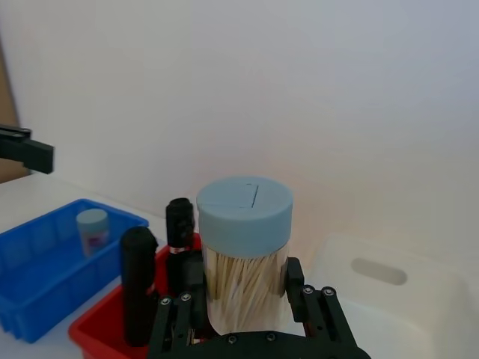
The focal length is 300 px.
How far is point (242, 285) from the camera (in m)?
0.14
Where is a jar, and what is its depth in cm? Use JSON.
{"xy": [245, 211], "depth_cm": 12.7}
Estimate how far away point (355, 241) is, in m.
0.45
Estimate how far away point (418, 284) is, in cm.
42.0
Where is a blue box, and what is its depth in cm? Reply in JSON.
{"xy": [32, 298], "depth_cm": 35.7}
